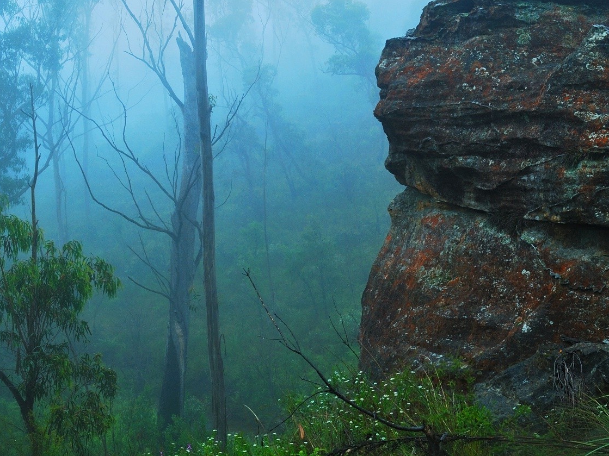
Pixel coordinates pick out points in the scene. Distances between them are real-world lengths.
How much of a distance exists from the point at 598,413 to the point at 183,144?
16.3m

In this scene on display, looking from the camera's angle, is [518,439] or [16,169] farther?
[16,169]

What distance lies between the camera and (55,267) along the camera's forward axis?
734cm

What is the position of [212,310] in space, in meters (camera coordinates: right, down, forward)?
(-1.54, 1.42, 11.10)

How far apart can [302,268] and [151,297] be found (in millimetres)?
6630

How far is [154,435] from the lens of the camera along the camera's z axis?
13392mm

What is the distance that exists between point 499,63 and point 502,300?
2.30 meters

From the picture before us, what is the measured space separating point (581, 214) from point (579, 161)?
45 centimetres

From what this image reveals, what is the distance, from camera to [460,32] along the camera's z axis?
6155 millimetres

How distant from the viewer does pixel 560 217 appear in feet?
15.8

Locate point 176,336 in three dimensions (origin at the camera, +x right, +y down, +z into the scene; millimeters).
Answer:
(-2907, 2545, 15126)

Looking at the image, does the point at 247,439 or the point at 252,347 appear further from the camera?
the point at 252,347

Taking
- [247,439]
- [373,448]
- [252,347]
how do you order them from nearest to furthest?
1. [373,448]
2. [247,439]
3. [252,347]

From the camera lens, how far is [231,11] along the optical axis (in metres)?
41.5

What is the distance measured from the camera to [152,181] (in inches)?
1421

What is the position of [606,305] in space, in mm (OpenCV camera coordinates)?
(2319, 596, 4509)

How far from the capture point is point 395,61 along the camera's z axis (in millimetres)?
6575

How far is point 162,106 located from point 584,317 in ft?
206

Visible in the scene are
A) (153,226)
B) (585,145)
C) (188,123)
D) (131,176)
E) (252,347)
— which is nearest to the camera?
(585,145)

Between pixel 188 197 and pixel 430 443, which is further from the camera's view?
pixel 188 197

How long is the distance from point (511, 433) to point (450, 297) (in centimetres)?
216

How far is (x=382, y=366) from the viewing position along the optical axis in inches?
213

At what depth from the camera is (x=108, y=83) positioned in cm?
6138
